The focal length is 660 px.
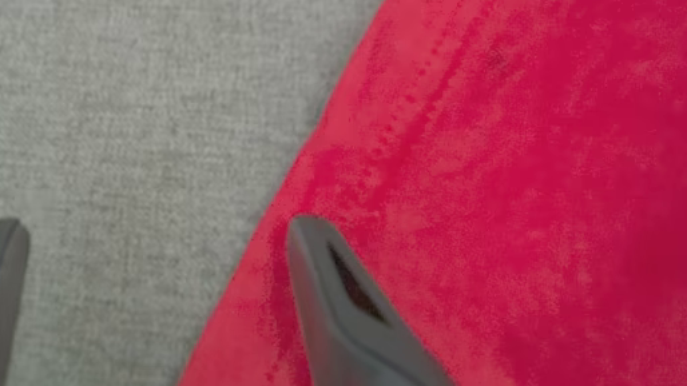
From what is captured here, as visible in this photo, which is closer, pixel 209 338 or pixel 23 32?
pixel 209 338

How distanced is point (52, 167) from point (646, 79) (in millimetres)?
106

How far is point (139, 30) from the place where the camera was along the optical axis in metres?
0.13

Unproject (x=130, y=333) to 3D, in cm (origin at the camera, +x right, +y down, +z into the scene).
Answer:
(-3.3, 2.2, 10.0)

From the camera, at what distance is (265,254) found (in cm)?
10.8

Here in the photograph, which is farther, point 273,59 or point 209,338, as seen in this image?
point 273,59

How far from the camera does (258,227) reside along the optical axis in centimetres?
11.1

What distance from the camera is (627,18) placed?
138mm

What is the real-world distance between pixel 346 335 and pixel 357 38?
0.243ft

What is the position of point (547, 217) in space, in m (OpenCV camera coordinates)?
(0.031, 0.004, 0.120)

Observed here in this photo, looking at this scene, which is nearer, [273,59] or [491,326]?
[491,326]

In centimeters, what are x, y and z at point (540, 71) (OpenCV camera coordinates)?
(3.3, -2.2, 13.0)

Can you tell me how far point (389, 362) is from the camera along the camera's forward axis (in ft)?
0.26

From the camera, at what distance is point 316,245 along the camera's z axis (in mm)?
97

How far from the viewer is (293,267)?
0.324 feet

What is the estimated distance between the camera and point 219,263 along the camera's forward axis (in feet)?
0.36

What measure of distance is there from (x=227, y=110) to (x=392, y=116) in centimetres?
3.0

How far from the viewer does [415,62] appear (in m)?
0.12

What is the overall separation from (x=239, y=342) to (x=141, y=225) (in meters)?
0.03

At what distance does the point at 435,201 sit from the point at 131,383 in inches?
2.24

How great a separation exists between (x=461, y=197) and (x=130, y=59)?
0.216 feet
